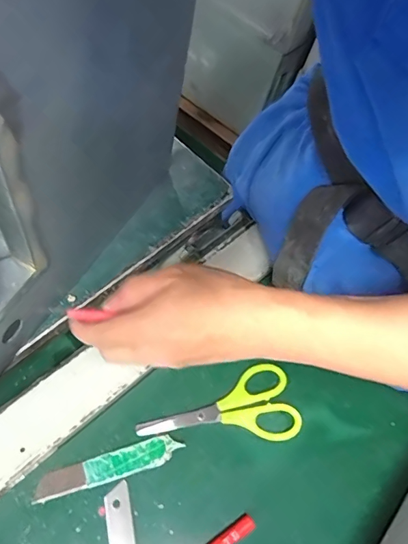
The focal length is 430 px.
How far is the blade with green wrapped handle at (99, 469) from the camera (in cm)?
32.4
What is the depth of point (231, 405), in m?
0.344
